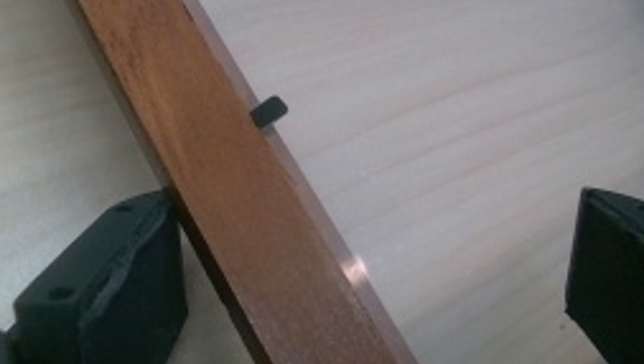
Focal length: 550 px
- Okay, the spot at (423, 235) versus the spot at (609, 245): which one's closer to the camera?
- the spot at (609, 245)
- What's the camera's distance to the spot at (324, 304) (inches)? Round it. Write numbers in words.
- three inches
- please estimate depth for the spot at (146, 164)
[inches] Round it. Write numbers in words.
- five inches
- The spot at (324, 304) to the spot at (423, 235), how far (inches)? Round it. Write numbers in words.
- three inches
- Looking at this photo, is the spot at (357, 31) or the spot at (311, 143) farther from where the picture was taken?
- the spot at (357, 31)
- Next, the distance between the spot at (355, 54) and the spot at (146, 164). [inches] Round it. Write numbers in words.
- three inches
